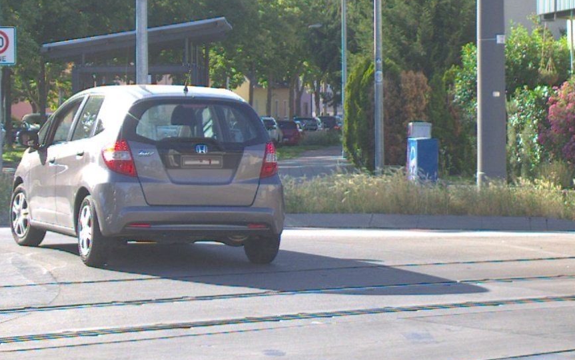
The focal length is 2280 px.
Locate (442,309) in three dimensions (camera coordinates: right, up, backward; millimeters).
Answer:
(1097, -908, -16184)

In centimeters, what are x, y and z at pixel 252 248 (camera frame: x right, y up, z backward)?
(-29, -56, -1890)

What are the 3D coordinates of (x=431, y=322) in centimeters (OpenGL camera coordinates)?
(94, -93, -1502)

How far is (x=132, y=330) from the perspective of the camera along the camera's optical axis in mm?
14576

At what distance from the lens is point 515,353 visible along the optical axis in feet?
43.9

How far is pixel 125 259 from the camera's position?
1865cm

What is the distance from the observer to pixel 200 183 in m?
18.4

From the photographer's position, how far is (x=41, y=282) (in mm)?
17835

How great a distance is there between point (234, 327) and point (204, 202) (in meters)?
3.64

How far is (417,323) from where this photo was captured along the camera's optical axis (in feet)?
49.8

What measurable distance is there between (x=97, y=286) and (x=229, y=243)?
1.94 metres

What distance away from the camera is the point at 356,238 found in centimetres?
2316

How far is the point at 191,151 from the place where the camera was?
60.7 ft

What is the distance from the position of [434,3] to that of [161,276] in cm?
6053

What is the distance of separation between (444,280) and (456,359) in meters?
5.36

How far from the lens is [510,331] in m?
14.6
